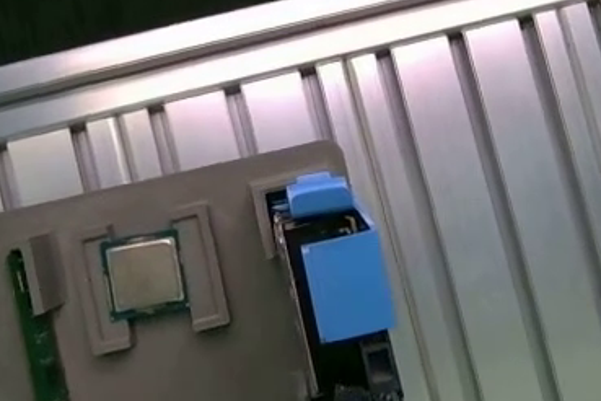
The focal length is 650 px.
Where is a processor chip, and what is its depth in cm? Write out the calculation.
Position in the image: (144, 276)
Endpoints: (137, 237), (151, 312)
Size in pixels = √((151 - 137)² + (312 - 237)²) = 76 px
True size ≈ 3.5 cm
Depth = focal length × true size / size in pixels = 650 × 3.5 / 76 = 29.9 cm
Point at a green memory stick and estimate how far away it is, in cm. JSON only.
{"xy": [39, 393], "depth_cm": 28.0}
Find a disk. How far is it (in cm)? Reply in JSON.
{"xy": [342, 286], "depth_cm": 16.7}
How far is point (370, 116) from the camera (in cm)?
33.0
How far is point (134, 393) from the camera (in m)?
0.304
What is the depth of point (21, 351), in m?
0.301
